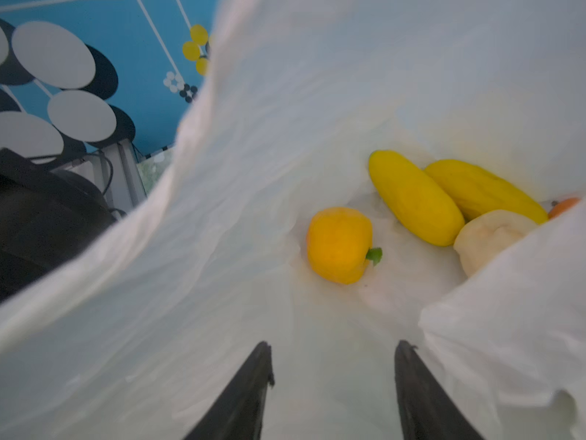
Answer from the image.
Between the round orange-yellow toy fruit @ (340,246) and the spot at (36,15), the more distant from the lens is the spot at (36,15).
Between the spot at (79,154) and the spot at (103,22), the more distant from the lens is the spot at (79,154).
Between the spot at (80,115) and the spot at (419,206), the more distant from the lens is the spot at (80,115).
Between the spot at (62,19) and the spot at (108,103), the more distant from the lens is the spot at (108,103).
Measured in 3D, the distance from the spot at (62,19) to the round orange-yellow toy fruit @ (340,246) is forty-eight centimetres.
